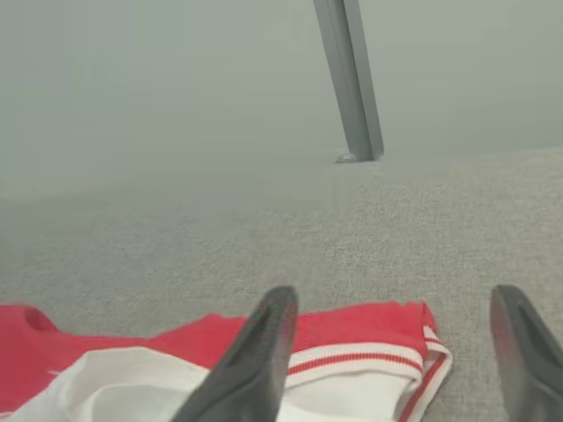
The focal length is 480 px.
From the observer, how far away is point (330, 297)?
9.29 inches

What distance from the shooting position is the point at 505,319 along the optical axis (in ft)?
0.28

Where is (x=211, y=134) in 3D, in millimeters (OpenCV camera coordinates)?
(-107, -119, 816)

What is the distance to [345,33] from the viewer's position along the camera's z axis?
0.66m

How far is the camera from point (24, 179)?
39.80 inches

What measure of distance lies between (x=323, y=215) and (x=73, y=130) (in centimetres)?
70.7

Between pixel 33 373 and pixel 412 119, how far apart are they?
57.5cm

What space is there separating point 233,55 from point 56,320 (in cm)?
52.6

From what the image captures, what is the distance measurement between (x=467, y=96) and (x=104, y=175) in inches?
25.18

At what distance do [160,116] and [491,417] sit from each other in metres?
0.76

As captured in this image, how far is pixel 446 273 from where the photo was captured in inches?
8.98

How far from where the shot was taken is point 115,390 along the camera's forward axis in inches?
5.99

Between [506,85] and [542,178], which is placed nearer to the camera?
[542,178]

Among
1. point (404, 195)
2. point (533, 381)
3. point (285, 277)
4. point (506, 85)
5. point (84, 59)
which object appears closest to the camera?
point (533, 381)

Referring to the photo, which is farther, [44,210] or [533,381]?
[44,210]

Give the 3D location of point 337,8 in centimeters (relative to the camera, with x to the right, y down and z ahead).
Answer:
(7.3, -26.3, 64.9)

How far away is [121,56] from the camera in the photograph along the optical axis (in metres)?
0.80

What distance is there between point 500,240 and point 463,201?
5.5 centimetres

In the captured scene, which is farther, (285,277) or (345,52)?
(345,52)

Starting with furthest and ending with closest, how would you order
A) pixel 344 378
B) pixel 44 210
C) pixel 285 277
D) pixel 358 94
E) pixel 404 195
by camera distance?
pixel 358 94 > pixel 44 210 > pixel 404 195 > pixel 285 277 > pixel 344 378

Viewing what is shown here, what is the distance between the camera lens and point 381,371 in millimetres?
155

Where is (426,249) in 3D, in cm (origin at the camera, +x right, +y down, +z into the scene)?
(7.7, 2.0, 25.2)

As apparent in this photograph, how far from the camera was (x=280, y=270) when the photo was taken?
269mm
